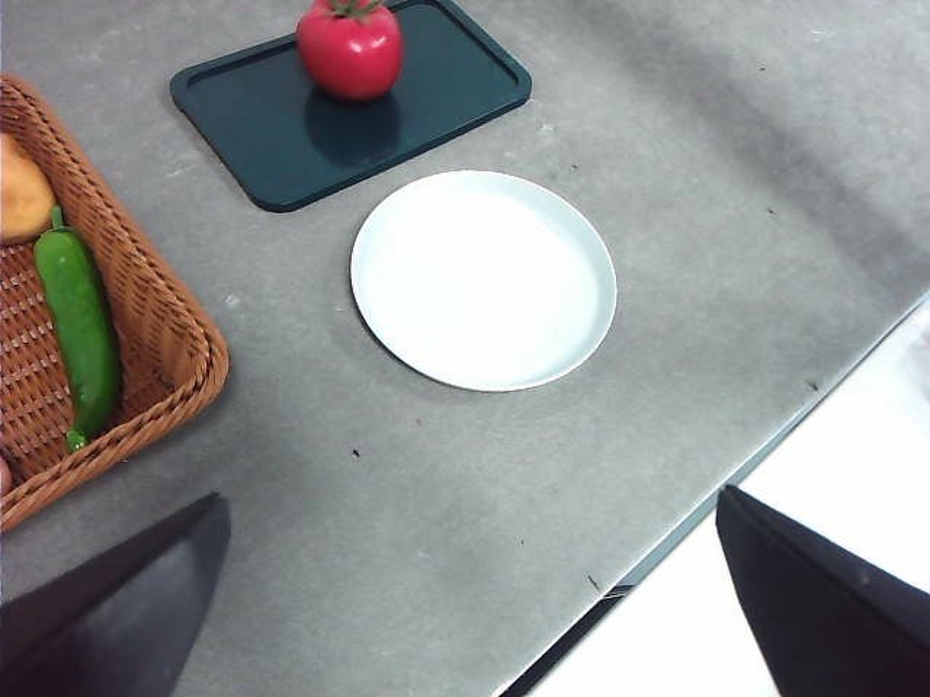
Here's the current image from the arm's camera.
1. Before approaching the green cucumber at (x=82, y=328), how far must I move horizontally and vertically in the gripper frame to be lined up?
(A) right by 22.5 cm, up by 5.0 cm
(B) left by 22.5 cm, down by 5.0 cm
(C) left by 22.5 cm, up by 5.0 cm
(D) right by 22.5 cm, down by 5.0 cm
(B) left by 22.5 cm, down by 5.0 cm
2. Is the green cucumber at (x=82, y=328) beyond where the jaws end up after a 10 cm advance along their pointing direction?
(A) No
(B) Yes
(B) Yes
